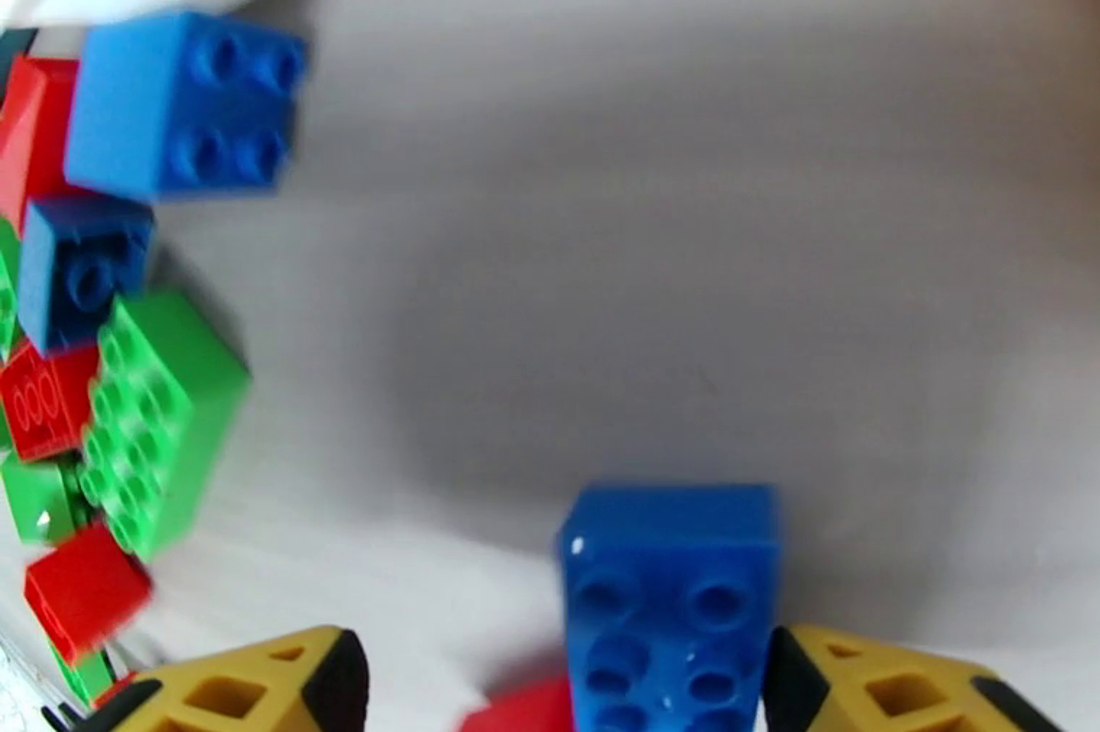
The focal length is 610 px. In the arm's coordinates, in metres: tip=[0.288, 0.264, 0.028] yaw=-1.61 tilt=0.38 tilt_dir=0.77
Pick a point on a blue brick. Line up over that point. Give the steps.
Blue brick: pixel (669, 567)
Spot straight below the gripper: (589, 664)
Error right in the image ~ 0.012 m
Error up in the image ~ 0.022 m
Image right, in the arm's axes = (cos(yaw), sin(yaw)) = (cos(-1.61), sin(-1.61)) = (-0.039, -0.999)
Image up, in the arm's axes = (-sin(yaw), cos(yaw)) = (0.999, -0.039)
Move = error right * image right + error up * image up = 0.012 * (-0.039, -0.999) + 0.022 * (0.999, -0.039) = (0.022, -0.013) m
New position = tip + move = (0.288, 0.264) + (0.022, -0.013) = (0.310, 0.251) m
Distance to move = sqrt(0.022**2 + (-0.013)**2) = 0.026 m
Lined up before moving (within 0.02 m)? 0.026 >= 0.02, so no
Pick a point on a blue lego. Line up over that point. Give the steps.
Blue lego: pixel (183, 103)
Spot straight below the gripper: (589, 664)
Error right in the image ~ -0.060 m
Error up in the image ~ 0.092 m
Image right, in the arm's axes = (cos(yaw), sin(yaw)) = (cos(-1.61), sin(-1.61)) = (-0.039, -0.999)
Image up, in the arm's axes = (-sin(yaw), cos(yaw)) = (0.999, -0.039)
Move = error right * image right + error up * image up = -0.060 * (-0.039, -0.999) + 0.092 * (0.999, -0.039) = (0.094, 0.056) m
New position = tip + move = (0.288, 0.264) + (0.094, 0.056) = (0.382, 0.320) m
Distance to move = sqrt(0.094**2 + 0.056**2) = 0.109 m
Lined up before moving (within 0.02 m)? 0.109 >= 0.02, so no
